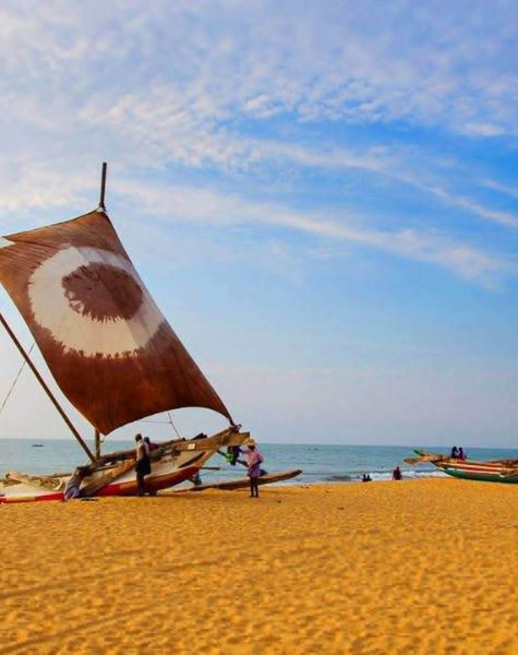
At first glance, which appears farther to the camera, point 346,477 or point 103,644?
point 346,477

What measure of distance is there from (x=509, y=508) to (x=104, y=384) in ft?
43.2

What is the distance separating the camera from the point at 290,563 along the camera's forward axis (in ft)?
36.4

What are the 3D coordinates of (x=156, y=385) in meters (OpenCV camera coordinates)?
(-2.99, 1.70, 20.59)

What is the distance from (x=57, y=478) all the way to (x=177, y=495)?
401 cm

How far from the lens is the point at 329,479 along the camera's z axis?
5825 centimetres

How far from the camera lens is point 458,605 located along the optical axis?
881 cm

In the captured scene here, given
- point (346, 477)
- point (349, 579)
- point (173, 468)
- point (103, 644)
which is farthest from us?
point (346, 477)

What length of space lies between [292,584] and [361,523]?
21.9 ft

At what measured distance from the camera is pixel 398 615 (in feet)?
27.3

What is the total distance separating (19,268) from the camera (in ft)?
70.2

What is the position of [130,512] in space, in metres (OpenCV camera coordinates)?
(-3.03, 4.35, 16.62)

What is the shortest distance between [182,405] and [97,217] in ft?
25.8

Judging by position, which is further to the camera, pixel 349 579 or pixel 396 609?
pixel 349 579

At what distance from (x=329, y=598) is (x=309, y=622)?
1.18 meters

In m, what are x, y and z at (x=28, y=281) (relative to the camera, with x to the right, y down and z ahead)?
(-6.85, -1.38, 21.06)

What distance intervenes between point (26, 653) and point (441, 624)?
4438mm

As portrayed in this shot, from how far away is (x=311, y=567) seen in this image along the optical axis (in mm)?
10891

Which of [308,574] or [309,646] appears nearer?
[309,646]

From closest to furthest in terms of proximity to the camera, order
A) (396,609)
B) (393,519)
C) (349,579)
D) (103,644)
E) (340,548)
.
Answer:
(103,644) → (396,609) → (349,579) → (340,548) → (393,519)

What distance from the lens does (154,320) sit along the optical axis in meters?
22.1

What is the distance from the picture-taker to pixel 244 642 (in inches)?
282

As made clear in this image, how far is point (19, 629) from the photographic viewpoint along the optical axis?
7258 millimetres
